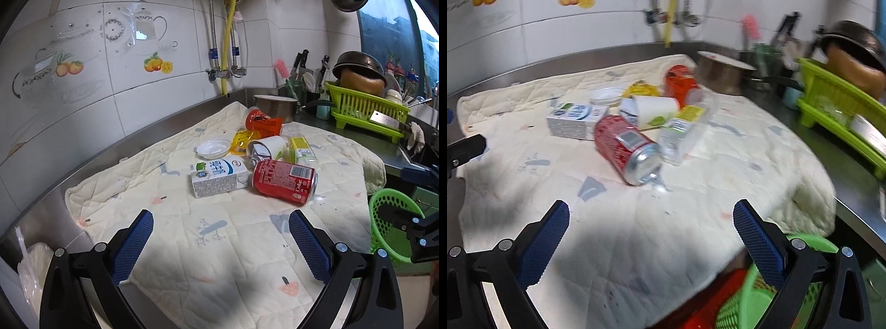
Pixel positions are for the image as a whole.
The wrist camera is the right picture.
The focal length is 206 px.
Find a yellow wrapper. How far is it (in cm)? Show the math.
Position in the image: (644, 89)
Endpoints: (625, 89), (657, 88)
Size in the image = √((657 - 625)² + (89 - 88)²) = 32 px
Physical size ≈ 7.2 cm
Depth = focal length · physical size / size in the image = 206 · 7.2 / 32 = 46.4 cm
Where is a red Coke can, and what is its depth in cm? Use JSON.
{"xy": [627, 148], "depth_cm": 25.5}
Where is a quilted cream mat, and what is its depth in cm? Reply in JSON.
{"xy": [650, 235], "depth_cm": 22.3}
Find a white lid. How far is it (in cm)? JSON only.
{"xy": [606, 96], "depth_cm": 50.8}
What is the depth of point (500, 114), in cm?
40.4
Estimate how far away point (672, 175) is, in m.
0.30
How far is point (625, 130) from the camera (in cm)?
28.1
